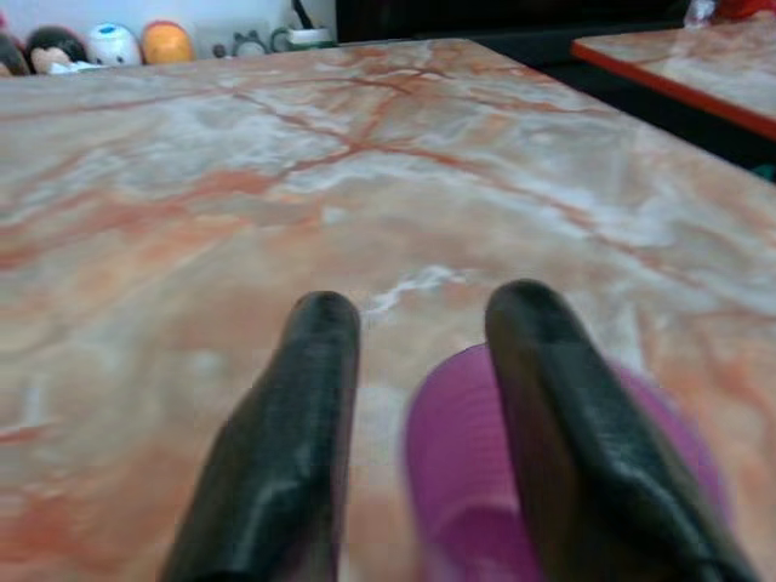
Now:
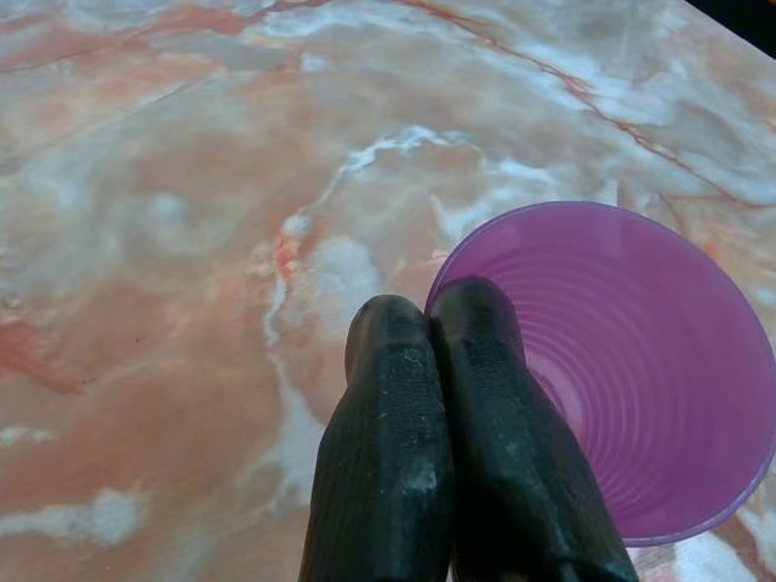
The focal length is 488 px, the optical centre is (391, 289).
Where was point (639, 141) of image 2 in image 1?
[645, 263]
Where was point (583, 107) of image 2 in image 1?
[587, 234]
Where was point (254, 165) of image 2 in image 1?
[284, 316]
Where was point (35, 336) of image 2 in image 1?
[76, 511]
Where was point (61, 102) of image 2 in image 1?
[107, 269]
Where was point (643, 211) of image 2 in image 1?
[663, 334]
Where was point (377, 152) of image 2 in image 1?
[400, 294]
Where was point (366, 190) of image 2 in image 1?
[393, 334]
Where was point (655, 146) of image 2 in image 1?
[661, 266]
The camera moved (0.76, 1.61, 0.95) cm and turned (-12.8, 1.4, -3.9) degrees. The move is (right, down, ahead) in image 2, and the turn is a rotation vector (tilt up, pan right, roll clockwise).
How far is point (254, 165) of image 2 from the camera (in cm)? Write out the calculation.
Match in image 1: (284, 316)
Lens distortion: small
With the camera's turn undone = (284, 316) rotated by (12.8, -1.4, 3.9) degrees = (272, 198)
Shift in y = 198 - 165 = 33 px
Pixels from centre = 198 - 289 = -91 px
Depth = (focal length * move down - pixels from centre * move ahead) / shift = (488 * 1.61 - (-91) * 0.95) / 33 = (785.68 - (-86.45)) / 33 = 872.13 / 33 = 26.4 cm
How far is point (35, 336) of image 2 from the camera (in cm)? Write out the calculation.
Match in image 1: (76, 511)
Lens distortion: small
With the camera's turn undone = (76, 511) rotated by (12.8, -1.4, 3.9) degrees = (71, 372)
Shift in x = 71 - 35 = 36 px
Pixels from centre = 71 - 391 = -320 px
Depth = (focal length * move right - pixels from centre * move ahead) / shift = (488 * 0.76 - (-320) * 0.95) / 36 = (370.88 - (-304)) / 36 = 674.88 / 36 = 18.7 cm
